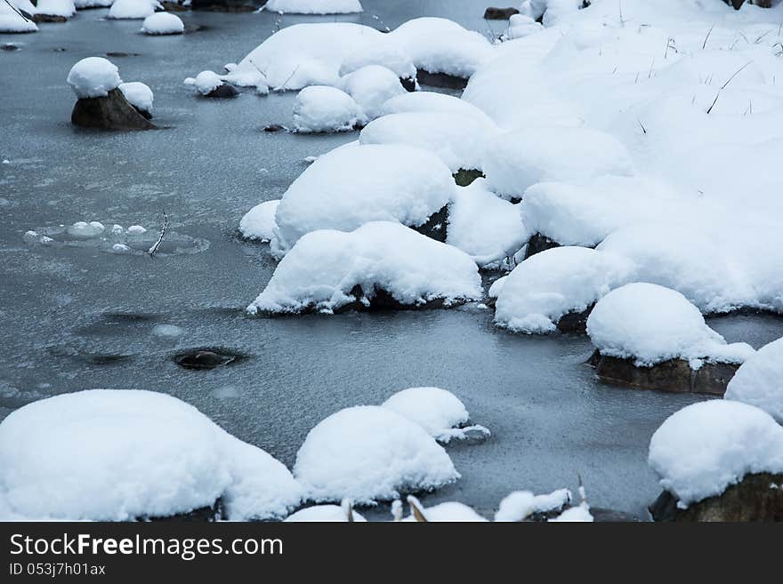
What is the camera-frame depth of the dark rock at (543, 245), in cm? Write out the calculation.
Edge pixels: (524, 259), (560, 245)
True size across the line of sight ≈ 28.9 cm
Size in the image = √((560 − 524)² + (259 − 245)²) = 39 px
Focal length ≈ 1000 px
Distance = focal length × true size / size in the image = 1000 × 28.9 / 39 = 741.0 cm
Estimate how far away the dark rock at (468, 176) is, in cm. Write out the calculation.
Edge pixels: (456, 185), (481, 171)
True size across the line of sight ≈ 24.9 cm
Size in the image = √((481 − 456)² + (185 − 171)²) = 29 px
Distance = focal length × true size / size in the image = 1000 × 24.9 / 29 = 858.6 cm
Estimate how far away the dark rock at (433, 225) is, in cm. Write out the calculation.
Edge pixels: (444, 206), (444, 242)
True size across the line of sight ≈ 28.6 cm
Size in the image = 242 − 206 = 36 px
Distance = focal length × true size / size in the image = 1000 × 28.6 / 36 = 794.4 cm
